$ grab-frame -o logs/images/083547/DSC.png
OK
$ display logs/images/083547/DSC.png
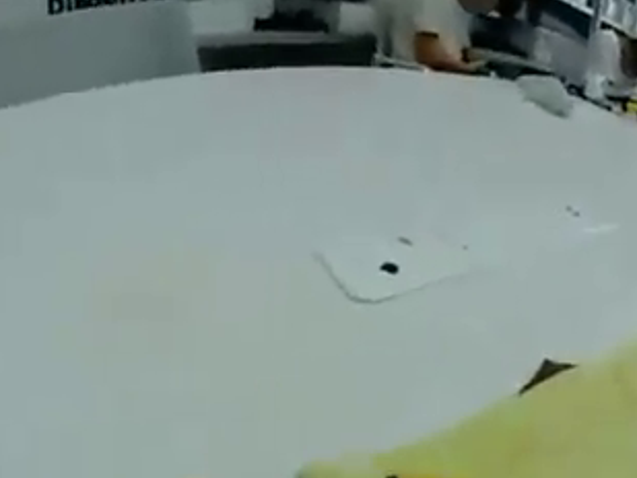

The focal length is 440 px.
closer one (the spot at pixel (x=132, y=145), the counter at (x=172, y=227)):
counter at (x=172, y=227)
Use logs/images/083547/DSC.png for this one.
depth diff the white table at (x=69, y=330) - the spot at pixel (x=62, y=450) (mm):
55
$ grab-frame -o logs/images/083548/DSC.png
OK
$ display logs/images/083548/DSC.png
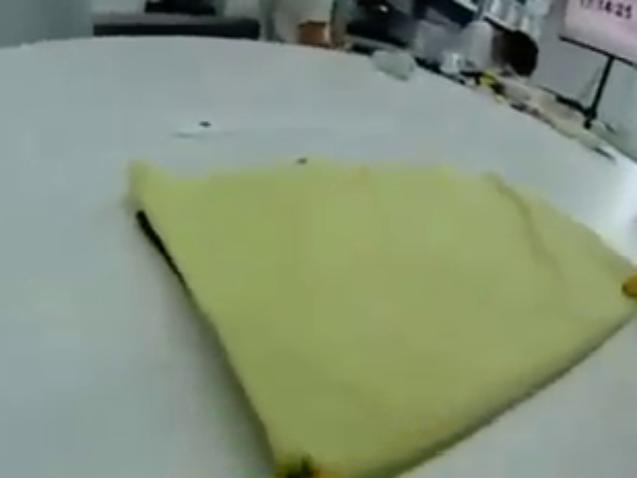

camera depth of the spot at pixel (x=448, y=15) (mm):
3631
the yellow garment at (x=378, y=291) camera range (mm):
205
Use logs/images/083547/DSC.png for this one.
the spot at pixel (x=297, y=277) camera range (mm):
241
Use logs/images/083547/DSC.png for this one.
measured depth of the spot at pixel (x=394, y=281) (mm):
246
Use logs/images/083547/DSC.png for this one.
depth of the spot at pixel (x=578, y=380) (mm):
182
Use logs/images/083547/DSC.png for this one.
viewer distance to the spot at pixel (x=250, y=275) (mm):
240
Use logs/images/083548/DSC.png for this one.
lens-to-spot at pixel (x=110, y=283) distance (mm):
181
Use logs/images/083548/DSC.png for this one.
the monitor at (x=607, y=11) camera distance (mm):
1629
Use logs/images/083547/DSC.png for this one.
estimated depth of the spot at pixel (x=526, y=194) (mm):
380
